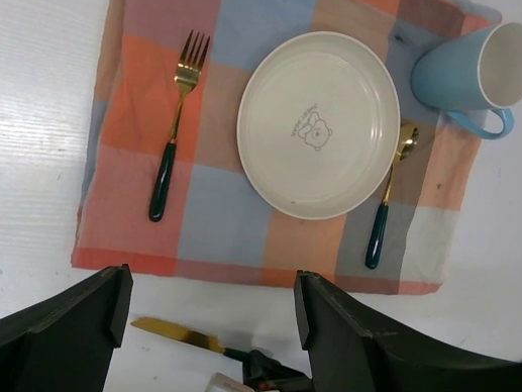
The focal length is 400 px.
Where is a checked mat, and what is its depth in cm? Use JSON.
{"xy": [206, 220], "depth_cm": 43.7}
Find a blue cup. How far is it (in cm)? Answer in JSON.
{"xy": [474, 69], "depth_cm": 38.3}
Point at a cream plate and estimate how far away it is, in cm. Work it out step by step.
Pixel: (277, 160)
Edges: (318, 31), (318, 219)
Size in the image = 219 - 31 = 188 px
Actual size: about 19.8 cm
Distance = focal length * actual size / size in the image = 400 * 19.8 / 188 = 42.1 cm
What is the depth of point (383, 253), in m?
0.52
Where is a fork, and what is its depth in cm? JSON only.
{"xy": [174, 129], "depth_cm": 40.2}
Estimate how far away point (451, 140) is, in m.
0.50
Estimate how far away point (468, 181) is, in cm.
54.0
